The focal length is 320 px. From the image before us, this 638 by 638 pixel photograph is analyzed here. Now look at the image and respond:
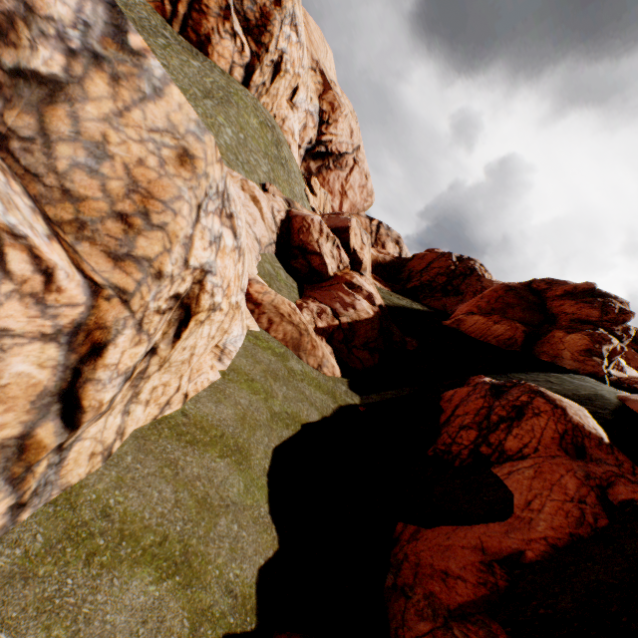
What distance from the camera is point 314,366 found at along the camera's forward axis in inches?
638

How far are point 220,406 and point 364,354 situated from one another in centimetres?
1183

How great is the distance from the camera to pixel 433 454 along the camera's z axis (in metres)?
12.5

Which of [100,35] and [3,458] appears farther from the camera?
[100,35]

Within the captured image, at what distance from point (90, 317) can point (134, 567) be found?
4.79 m

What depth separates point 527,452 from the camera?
10922 mm

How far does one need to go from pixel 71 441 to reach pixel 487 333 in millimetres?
27242

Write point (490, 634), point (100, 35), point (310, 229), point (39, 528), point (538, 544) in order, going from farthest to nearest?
point (310, 229) → point (538, 544) → point (490, 634) → point (39, 528) → point (100, 35)

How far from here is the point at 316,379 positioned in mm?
15555

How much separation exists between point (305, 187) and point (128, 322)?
5164 centimetres

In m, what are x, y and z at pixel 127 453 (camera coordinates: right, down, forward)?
(-4.40, 3.08, 7.32)

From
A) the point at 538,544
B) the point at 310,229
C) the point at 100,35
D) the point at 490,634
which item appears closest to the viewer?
the point at 100,35

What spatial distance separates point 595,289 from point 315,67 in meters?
59.6

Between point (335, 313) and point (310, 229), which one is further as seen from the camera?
point (310, 229)

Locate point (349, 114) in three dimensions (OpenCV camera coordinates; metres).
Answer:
(5.97, -40.20, 62.59)

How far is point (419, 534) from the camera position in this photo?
9.77m

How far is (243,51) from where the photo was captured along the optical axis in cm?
3766

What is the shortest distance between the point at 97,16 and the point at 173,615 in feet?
33.5

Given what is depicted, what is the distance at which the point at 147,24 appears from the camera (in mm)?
28250

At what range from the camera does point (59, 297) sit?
14.5 ft

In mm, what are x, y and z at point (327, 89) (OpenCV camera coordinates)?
(1570, -42566, 59094)

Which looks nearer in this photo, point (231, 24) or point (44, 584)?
point (44, 584)

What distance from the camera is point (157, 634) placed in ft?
18.1
